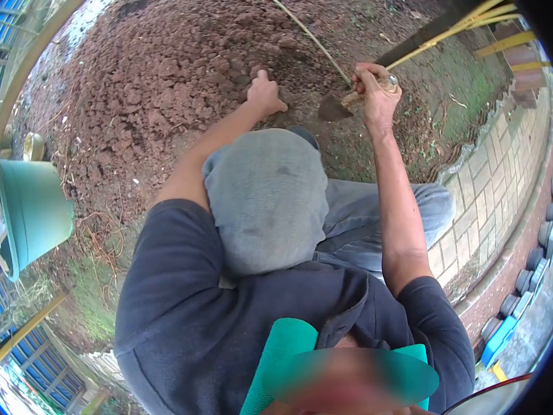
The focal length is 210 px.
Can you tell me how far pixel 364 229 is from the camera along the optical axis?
43.4cm

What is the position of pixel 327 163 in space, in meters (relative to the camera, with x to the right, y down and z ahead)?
(0.142, -0.120, 0.561)

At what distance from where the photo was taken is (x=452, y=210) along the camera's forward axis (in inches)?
14.25

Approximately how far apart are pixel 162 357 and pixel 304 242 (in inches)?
6.74

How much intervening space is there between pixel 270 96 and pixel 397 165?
0.308m

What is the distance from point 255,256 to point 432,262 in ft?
3.178

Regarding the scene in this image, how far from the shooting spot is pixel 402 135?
519 millimetres

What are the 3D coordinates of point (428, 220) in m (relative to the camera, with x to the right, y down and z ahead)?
(0.320, 0.028, 0.360)

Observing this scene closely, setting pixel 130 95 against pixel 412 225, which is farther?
pixel 130 95

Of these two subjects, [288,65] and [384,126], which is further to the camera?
[288,65]

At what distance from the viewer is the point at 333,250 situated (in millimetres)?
440

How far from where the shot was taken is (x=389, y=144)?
0.970 ft

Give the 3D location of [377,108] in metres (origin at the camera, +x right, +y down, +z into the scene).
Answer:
(0.163, -0.152, 0.280)

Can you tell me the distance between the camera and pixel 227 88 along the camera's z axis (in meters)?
0.498

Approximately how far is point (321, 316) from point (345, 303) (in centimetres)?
3.6

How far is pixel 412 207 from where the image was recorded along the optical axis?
290mm

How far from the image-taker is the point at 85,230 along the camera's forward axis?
61.9 centimetres

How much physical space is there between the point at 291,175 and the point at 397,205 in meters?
0.231

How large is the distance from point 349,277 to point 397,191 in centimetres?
16.1

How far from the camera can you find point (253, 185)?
15.9 centimetres
